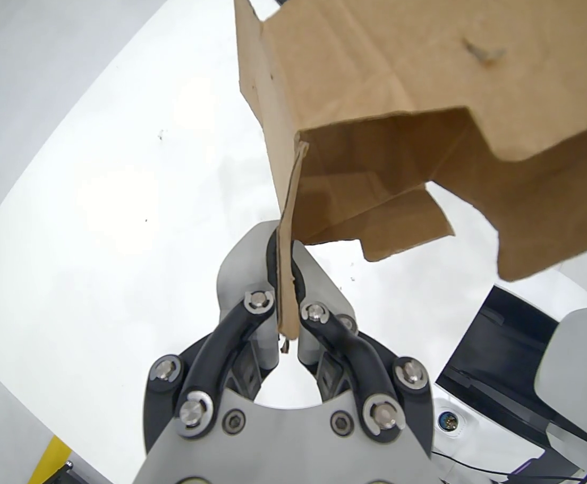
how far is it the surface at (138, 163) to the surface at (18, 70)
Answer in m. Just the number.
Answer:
1.533
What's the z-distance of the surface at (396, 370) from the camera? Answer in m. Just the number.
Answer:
0.073
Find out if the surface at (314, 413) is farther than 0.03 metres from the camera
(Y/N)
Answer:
Y
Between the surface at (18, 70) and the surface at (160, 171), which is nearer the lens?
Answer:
surface at (160, 171)
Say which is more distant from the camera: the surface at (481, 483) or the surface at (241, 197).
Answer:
surface at (481, 483)
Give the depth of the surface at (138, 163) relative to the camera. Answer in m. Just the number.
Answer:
0.322
